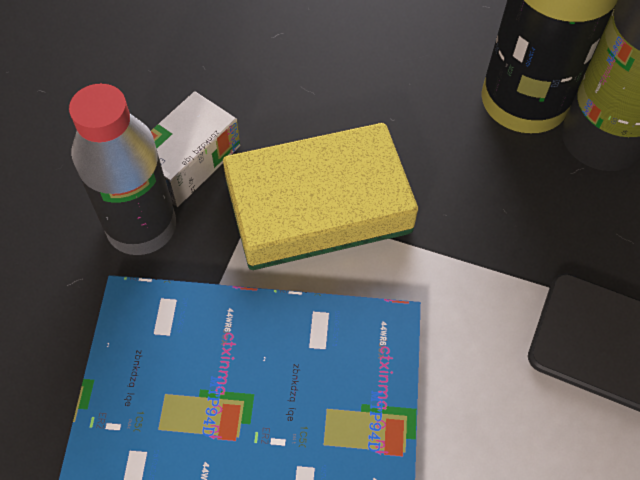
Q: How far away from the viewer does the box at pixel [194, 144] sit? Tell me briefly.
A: About 53.6 cm from the camera.
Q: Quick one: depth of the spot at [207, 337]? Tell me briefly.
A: Approximately 48.9 cm.
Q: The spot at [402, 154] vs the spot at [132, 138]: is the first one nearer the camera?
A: no
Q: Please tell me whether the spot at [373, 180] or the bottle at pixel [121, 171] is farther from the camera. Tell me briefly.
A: The spot at [373, 180], I'd say.
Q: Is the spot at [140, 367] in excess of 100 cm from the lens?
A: no
